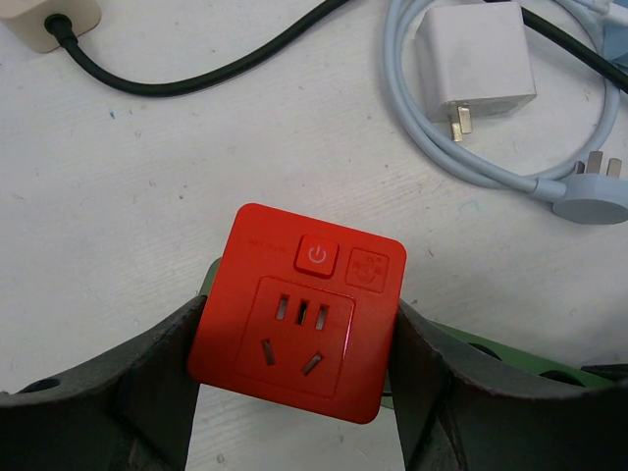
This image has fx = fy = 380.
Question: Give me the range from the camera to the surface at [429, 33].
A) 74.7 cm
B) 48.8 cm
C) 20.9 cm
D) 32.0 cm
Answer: C

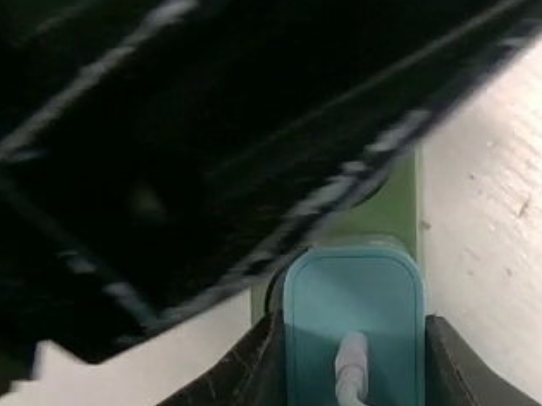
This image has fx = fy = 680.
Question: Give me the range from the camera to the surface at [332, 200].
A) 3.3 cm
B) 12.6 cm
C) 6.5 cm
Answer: C

